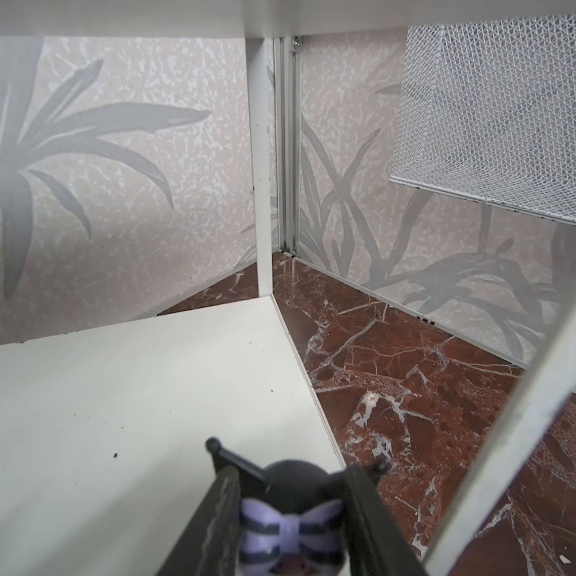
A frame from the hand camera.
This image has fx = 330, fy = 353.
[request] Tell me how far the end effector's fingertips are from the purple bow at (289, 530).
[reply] 1.0 centimeters
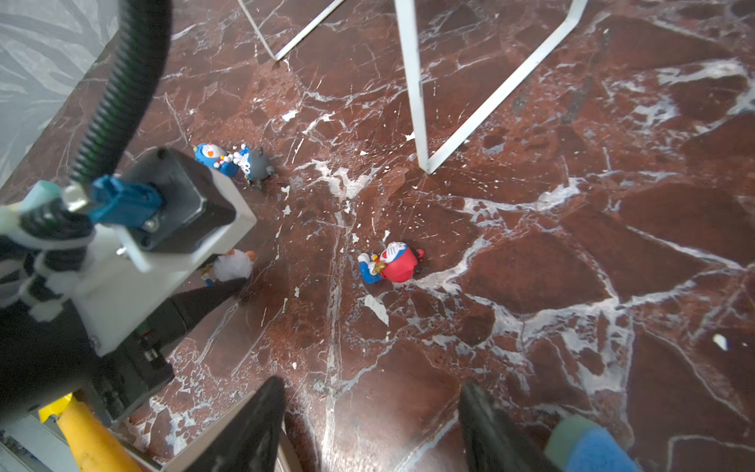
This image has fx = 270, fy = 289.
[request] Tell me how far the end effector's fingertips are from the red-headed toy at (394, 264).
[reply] 10.4 centimeters
